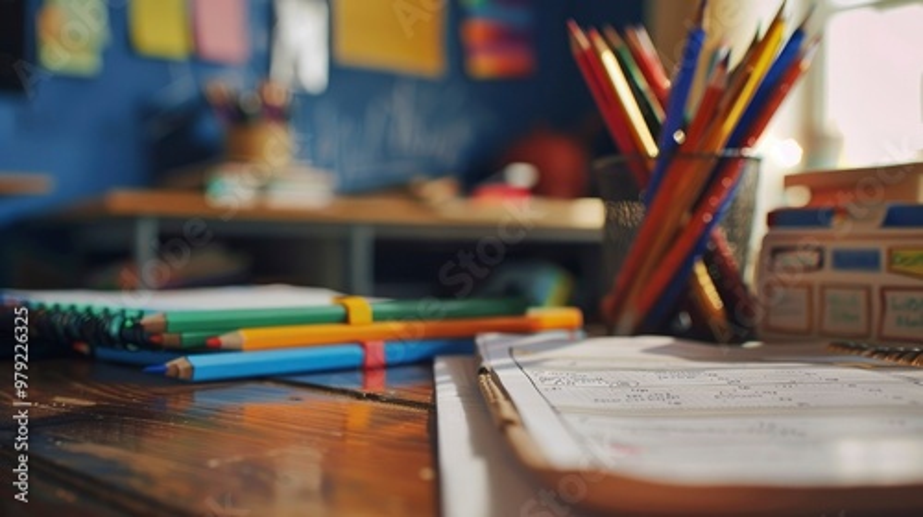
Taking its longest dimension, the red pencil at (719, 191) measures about 153 millimeters.
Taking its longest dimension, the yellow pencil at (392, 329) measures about 171 millimeters.
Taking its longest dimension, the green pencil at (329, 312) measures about 172 millimeters.
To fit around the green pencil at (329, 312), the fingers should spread 7 millimeters.
